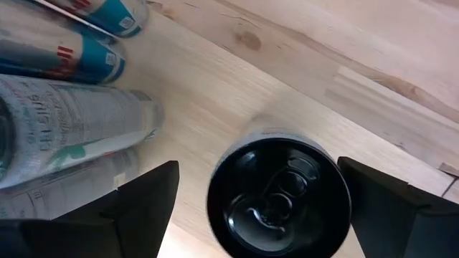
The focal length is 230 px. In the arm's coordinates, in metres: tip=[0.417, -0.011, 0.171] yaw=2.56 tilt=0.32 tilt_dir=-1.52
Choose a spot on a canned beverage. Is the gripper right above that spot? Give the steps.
Canned beverage: at (53, 49)
Spot straight below the gripper: (252, 171)
Offset right in the image ≈ -0.147 m
Offset up in the image ≈ 0.073 m
Image right, in the arm's axes = (cos(yaw), sin(yaw)) = (cos(2.56), sin(2.56)) = (-0.836, 0.549)
Image up, in the arm's axes = (-sin(yaw), cos(yaw)) = (-0.549, -0.836)
Move = offset right × image right + offset up × image up = -0.147 × (-0.836, 0.549) + 0.073 × (-0.549, -0.836) = (0.083, -0.142) m
New position = tip + move = (0.417, -0.011) + (0.083, -0.142) = (0.500, -0.153) m
Length of the move = √(0.083² + (-0.142)²) = 0.164 m
Lined up (within 0.02 m)? 0.164 ≥ 0.02, so no
